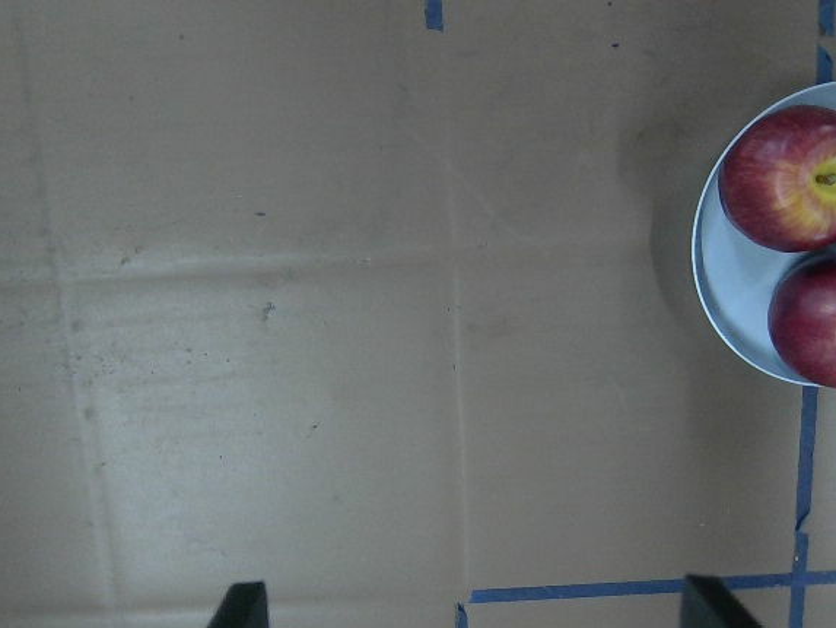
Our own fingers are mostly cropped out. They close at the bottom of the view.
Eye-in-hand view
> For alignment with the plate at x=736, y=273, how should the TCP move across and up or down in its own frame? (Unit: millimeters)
Right 188 millimeters, up 82 millimeters.
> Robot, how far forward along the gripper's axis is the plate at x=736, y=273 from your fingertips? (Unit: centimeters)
27.7 centimeters.
